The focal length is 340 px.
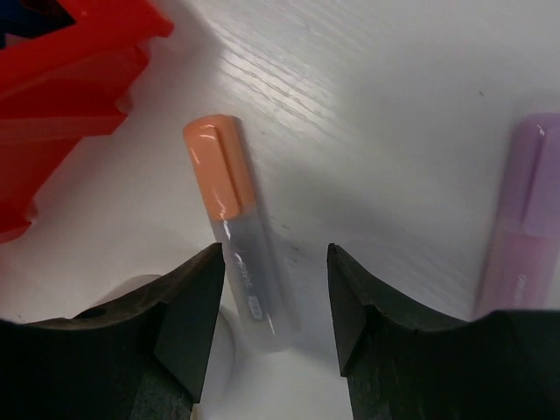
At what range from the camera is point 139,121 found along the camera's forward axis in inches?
6.51

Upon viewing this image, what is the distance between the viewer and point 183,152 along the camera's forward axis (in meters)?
0.165

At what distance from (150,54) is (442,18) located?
12.4cm

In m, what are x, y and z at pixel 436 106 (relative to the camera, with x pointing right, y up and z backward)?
(0.060, 0.041, -0.139)

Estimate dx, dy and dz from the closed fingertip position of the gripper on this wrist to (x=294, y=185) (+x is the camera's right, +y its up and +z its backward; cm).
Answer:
(0.9, 2.9, -1.0)

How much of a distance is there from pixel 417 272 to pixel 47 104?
0.164 metres

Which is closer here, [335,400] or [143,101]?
[143,101]

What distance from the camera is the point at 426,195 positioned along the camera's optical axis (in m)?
0.149

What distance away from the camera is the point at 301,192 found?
0.160 m

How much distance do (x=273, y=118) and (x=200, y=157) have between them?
0.036m

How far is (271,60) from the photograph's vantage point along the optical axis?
146mm

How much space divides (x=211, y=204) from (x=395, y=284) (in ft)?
0.308

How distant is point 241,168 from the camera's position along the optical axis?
153mm

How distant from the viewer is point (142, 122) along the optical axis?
0.542 ft

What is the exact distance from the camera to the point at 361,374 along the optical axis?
0.077 metres

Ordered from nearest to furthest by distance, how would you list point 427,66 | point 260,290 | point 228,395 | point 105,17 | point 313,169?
point 105,17 < point 427,66 < point 313,169 < point 260,290 < point 228,395

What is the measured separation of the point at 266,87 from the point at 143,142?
0.221ft

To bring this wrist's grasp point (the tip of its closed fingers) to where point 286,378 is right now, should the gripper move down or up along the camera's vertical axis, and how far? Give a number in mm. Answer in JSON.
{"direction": "down", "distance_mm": 76}

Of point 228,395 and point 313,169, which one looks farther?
point 228,395

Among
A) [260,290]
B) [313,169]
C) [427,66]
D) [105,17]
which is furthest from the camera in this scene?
[260,290]

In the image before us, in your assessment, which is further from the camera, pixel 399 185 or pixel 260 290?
pixel 260 290

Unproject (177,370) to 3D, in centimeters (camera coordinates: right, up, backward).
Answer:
(-2.9, -4.2, -8.8)

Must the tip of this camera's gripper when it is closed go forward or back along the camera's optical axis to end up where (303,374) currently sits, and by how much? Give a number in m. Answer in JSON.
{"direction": "forward", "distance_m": 0.038}

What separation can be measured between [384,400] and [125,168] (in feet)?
0.520

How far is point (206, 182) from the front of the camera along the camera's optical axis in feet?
0.499

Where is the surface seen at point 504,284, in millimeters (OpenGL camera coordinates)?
(92, -33, -144)

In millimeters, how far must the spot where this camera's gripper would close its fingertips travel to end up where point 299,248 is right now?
22
